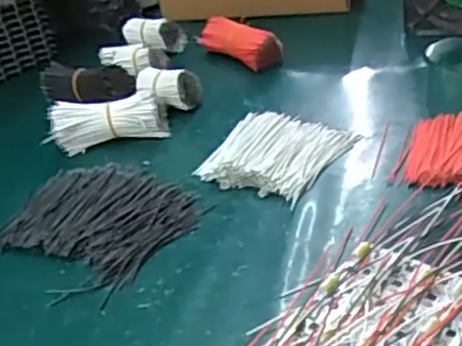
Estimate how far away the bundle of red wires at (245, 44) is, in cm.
65.6
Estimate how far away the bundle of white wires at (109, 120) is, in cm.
55.7
